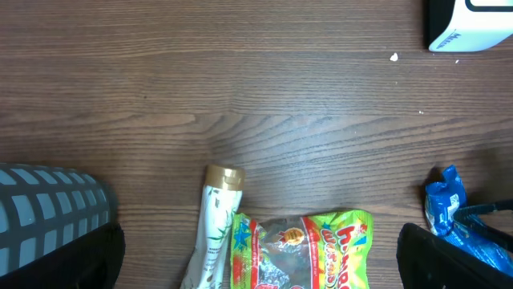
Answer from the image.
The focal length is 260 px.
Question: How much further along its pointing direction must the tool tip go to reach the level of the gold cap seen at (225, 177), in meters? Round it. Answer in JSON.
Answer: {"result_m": 0.18}

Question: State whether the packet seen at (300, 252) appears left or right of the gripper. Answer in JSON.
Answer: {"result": "right"}

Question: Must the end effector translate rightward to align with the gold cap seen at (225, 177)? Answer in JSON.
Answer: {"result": false}

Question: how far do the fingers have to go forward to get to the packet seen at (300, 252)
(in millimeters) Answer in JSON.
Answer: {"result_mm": 148}

